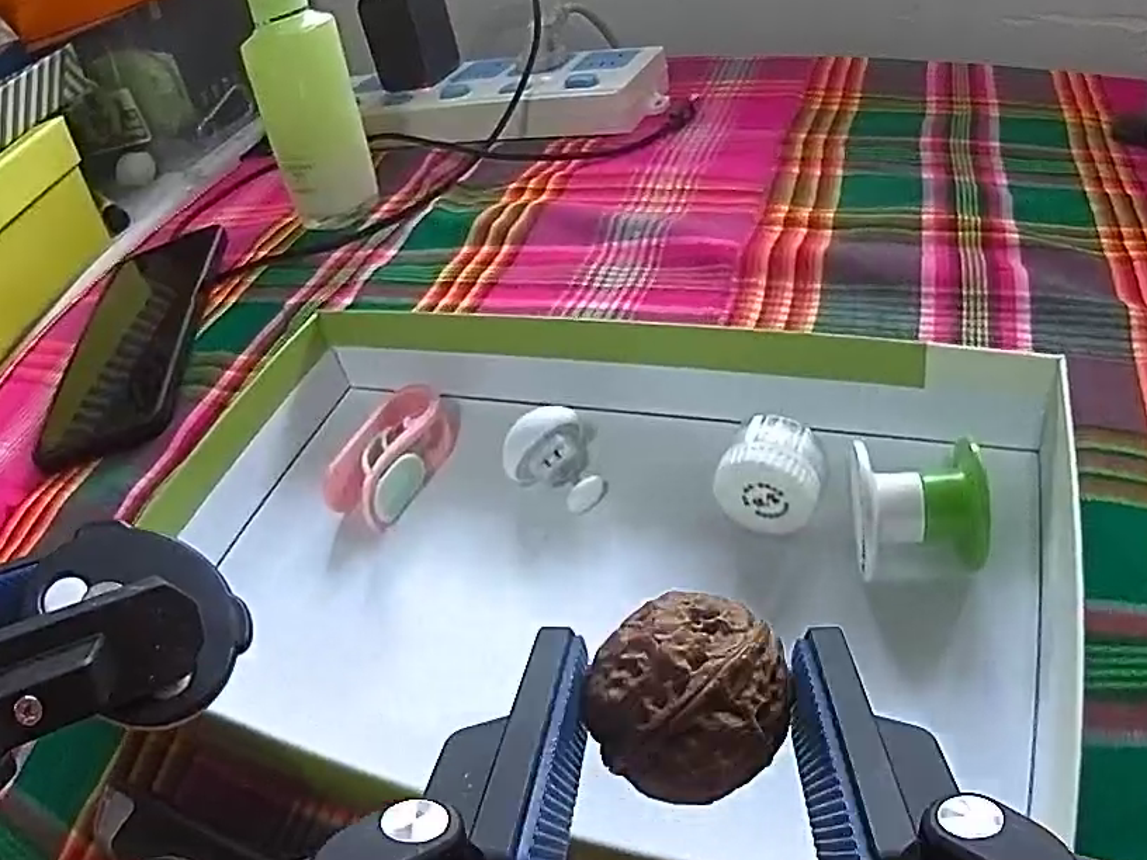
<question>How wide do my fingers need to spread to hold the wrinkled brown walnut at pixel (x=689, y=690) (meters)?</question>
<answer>About 0.028 meters</answer>
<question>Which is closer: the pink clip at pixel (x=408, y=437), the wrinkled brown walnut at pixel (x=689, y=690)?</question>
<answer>The wrinkled brown walnut</answer>
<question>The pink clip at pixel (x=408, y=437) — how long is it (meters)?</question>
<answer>About 0.047 meters</answer>
